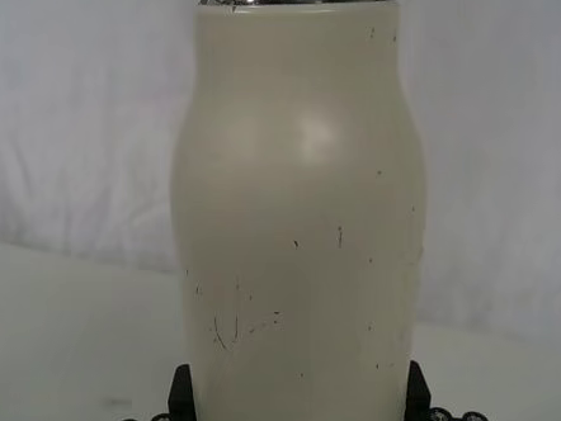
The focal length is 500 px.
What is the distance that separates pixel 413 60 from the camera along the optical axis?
0.407m

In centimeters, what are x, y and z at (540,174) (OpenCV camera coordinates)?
(21.3, -3.0, 40.9)

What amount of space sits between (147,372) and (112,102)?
285 millimetres

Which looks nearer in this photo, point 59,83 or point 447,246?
point 447,246

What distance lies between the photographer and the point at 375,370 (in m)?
0.133

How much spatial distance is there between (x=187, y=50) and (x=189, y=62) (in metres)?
0.011

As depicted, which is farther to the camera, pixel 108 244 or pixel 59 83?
pixel 108 244

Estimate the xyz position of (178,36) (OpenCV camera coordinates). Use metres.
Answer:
(-0.094, -0.161, 0.461)

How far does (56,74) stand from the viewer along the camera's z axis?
51.7 cm

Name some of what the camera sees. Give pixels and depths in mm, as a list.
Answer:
- bottle [298, 261]: 113 mm

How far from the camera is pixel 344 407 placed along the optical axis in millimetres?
133

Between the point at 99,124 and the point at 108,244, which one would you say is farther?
the point at 108,244

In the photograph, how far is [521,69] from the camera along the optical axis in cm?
38.8

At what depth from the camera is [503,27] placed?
382mm

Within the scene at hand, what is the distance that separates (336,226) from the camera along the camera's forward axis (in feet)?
0.364

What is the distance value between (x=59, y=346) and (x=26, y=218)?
27.5 cm

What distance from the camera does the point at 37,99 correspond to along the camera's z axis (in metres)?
0.534

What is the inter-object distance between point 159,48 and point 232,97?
39.8 centimetres
